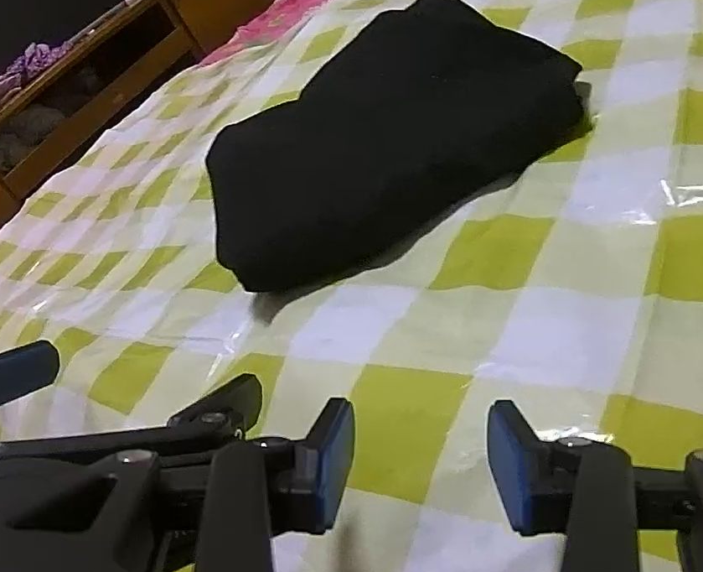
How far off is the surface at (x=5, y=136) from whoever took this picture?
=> The camera is 49.9 inches from the surface at (x=5, y=136).
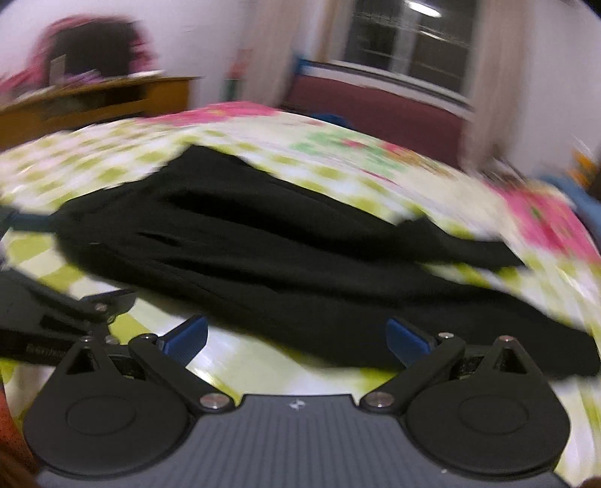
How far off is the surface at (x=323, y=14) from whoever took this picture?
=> The camera is 69.7 inches from the surface at (x=323, y=14).
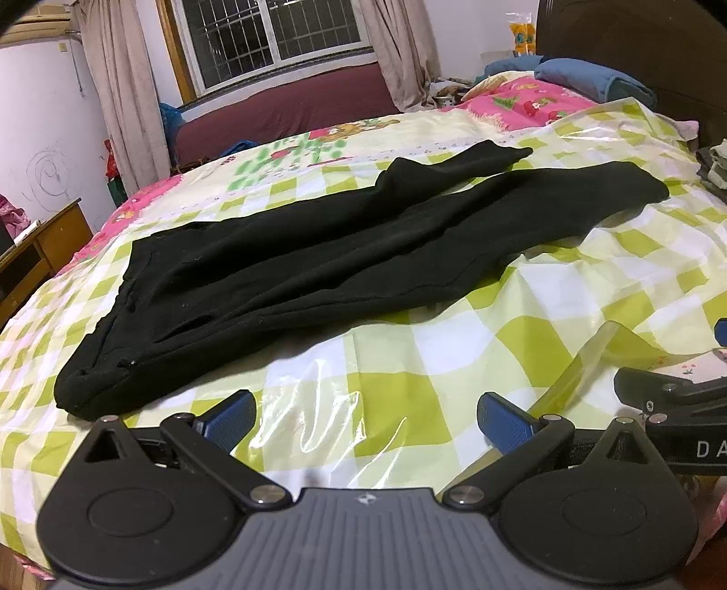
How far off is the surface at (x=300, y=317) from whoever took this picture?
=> The camera is 9.6 inches from the surface at (x=300, y=317).
